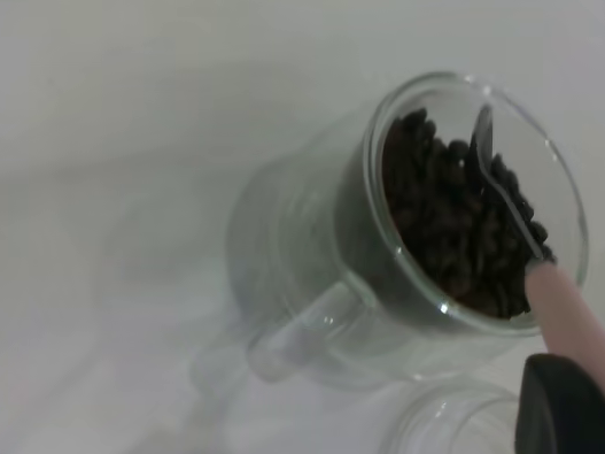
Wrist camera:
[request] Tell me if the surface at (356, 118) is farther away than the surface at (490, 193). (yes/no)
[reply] yes
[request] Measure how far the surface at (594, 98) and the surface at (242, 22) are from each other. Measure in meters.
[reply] A straight line from the surface at (594, 98) to the surface at (242, 22) would be 0.215m long.
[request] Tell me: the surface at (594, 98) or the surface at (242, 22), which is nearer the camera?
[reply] Of the surface at (242, 22) and the surface at (594, 98), the one nearer the lens is the surface at (242, 22).
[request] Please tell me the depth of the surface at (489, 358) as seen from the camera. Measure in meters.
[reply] The surface at (489, 358) appears at a camera distance of 0.298m.
